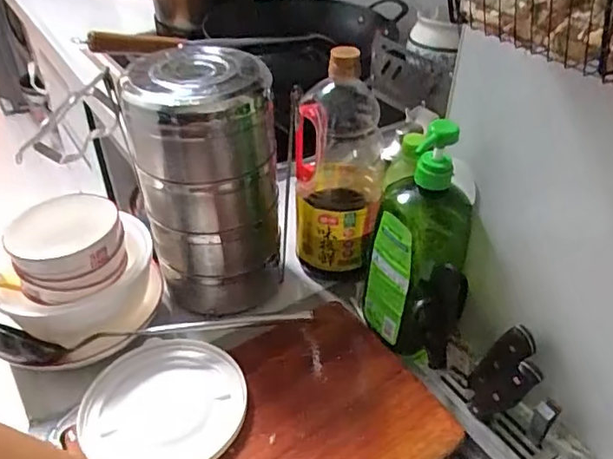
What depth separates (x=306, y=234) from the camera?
2.258ft

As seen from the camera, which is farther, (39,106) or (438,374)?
(39,106)

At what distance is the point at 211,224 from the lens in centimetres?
58.0

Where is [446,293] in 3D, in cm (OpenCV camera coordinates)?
(15.3, 7.0, 58.4)

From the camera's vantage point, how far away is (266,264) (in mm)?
635

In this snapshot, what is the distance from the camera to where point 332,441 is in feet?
1.78

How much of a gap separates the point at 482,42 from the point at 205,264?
36.9cm

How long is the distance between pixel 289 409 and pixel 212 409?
0.264 feet

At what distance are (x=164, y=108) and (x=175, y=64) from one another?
75 mm

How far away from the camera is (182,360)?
24.30 inches

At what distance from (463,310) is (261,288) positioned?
0.24 metres

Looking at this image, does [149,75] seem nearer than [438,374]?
Yes

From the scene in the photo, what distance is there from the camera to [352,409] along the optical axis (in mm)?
572

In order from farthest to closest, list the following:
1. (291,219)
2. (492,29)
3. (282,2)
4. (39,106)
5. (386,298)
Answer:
(39,106) > (282,2) > (291,219) > (386,298) > (492,29)

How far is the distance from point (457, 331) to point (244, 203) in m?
0.28

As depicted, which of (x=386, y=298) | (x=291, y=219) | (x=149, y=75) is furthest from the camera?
(x=291, y=219)

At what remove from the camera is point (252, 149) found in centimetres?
55.1

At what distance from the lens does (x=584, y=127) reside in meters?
0.57

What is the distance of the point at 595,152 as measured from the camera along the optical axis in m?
0.60

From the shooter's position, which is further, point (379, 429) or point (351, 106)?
point (351, 106)

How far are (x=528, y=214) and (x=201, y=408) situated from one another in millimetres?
448

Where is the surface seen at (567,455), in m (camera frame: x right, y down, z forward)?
(0.265, 0.229, 0.531)

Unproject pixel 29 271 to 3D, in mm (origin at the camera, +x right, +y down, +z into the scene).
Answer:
(-282, 43, 570)
